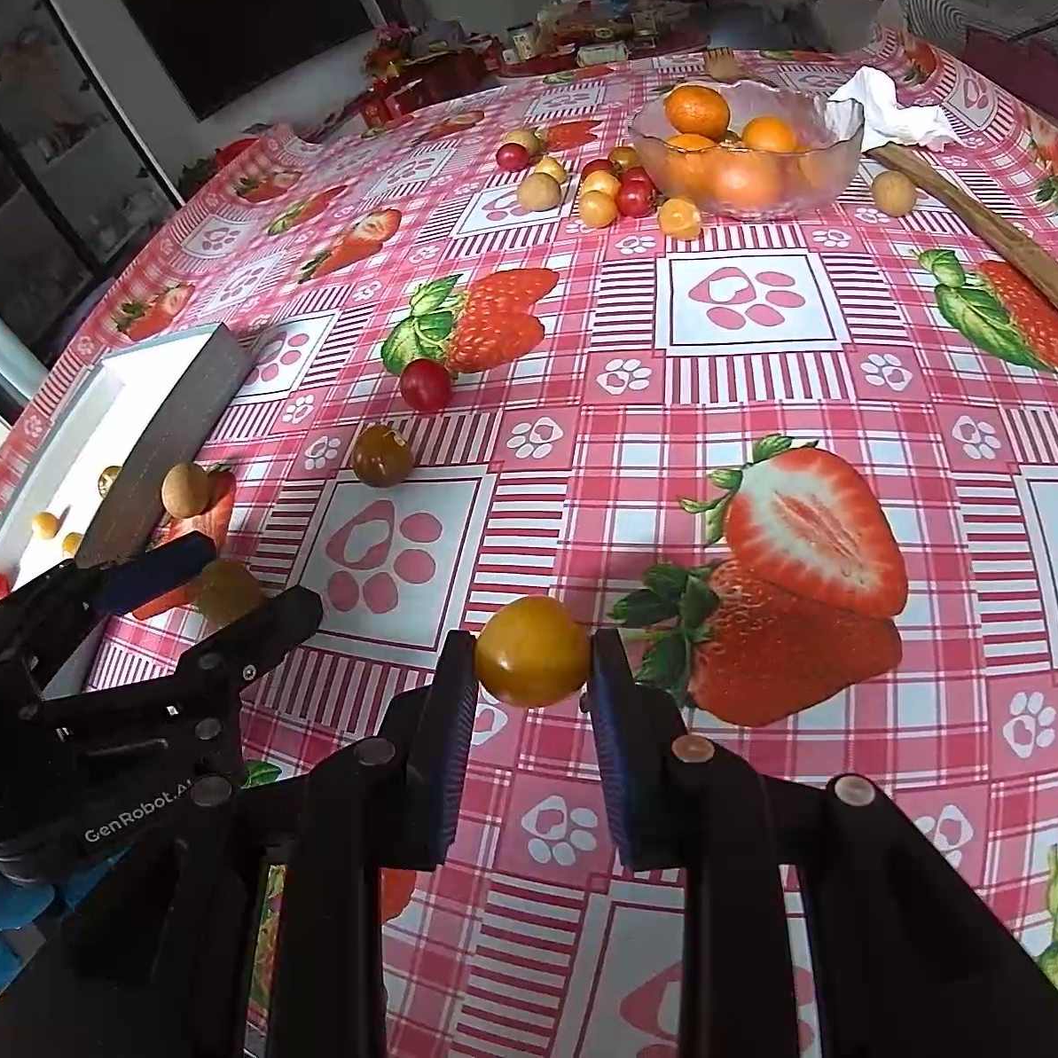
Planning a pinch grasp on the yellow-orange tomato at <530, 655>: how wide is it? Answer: 2.3 centimeters
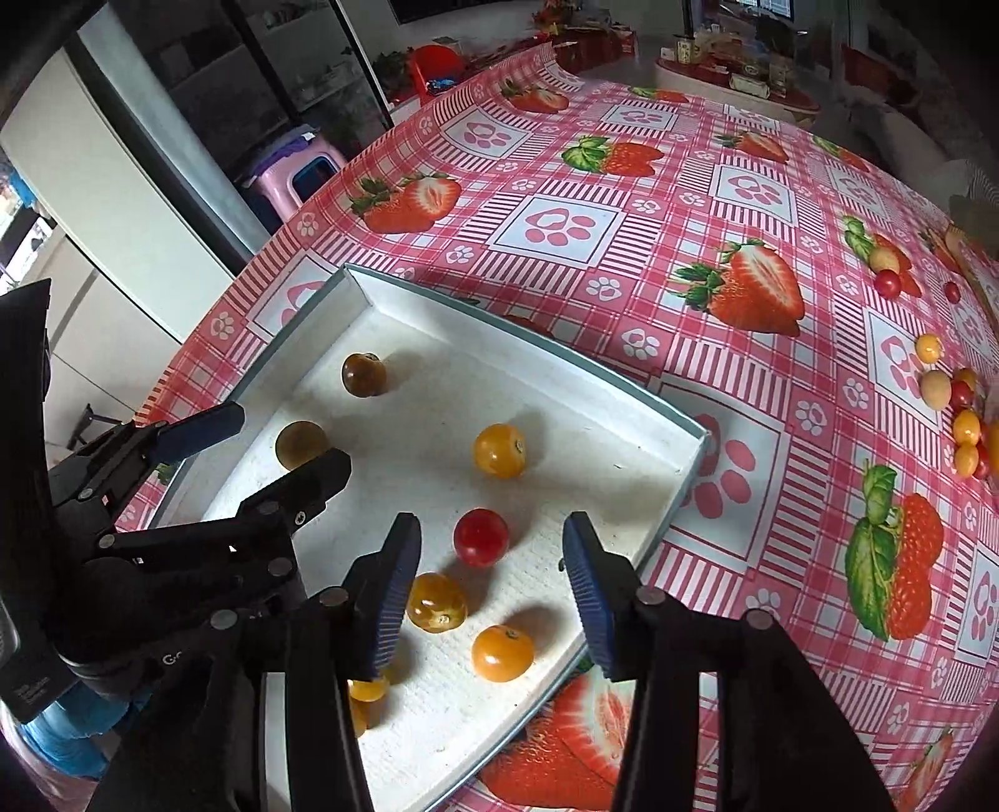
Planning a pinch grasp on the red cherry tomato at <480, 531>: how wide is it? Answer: 2.0 centimeters
